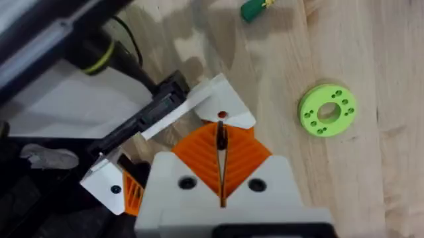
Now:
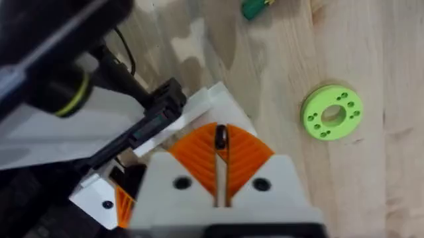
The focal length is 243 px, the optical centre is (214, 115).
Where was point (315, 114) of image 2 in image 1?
[311, 111]
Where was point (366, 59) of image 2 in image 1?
[358, 59]
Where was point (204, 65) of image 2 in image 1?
[205, 65]
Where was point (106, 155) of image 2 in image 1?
[117, 138]
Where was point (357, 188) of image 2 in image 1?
[354, 185]
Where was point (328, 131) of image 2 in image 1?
[325, 128]
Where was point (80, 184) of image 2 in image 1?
[91, 169]
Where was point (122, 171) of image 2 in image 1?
[130, 160]
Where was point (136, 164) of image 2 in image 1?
[140, 162]
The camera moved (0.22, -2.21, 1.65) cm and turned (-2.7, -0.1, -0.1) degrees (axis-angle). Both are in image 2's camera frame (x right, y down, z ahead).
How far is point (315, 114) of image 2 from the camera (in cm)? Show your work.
Same point in image 1: (311, 111)
Lens distortion: small
Without the rotation = (311, 111) rotated by (2.7, 0.1, 0.1) degrees = (312, 100)
Shift in y = 100 − 114 = -14 px
Pixels from centre = 100 − 115 = -15 px
Depth = (focal length × move down − pixels from centre × move ahead) / shift = (243 × (-2.21) − (-15) × 1.65) / (-14) = (-537.03 − (-24.75)) / (-14) = -512.28 / (-14) = 36.6 cm
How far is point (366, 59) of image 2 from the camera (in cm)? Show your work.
Same point in image 1: (358, 59)
Lens distortion: small
Without the rotation = (358, 59) rotated by (2.7, 0.1, 0.1) degrees = (360, 47)
Shift in y = 47 − 59 = -12 px
Pixels from centre = 47 − 115 = -68 px
Depth = (focal length × move down − pixels from centre × move ahead) / shift = (243 × (-2.21) − (-68) × 1.65) / (-12) = (-537.03 − (-112.2)) / (-12) = -424.83 / (-12) = 35.4 cm
